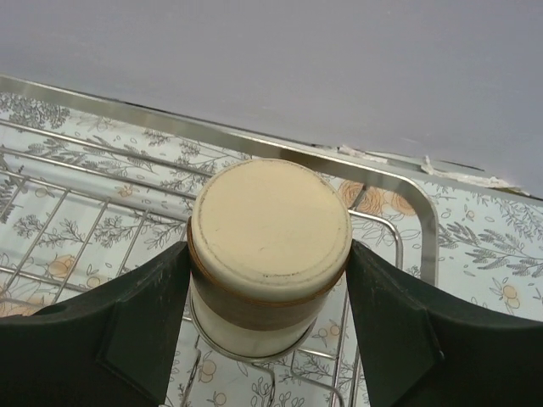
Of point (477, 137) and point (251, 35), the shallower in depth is point (251, 35).
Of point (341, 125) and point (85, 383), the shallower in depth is point (85, 383).
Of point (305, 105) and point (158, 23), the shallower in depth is point (158, 23).
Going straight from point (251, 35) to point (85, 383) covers 234 mm.
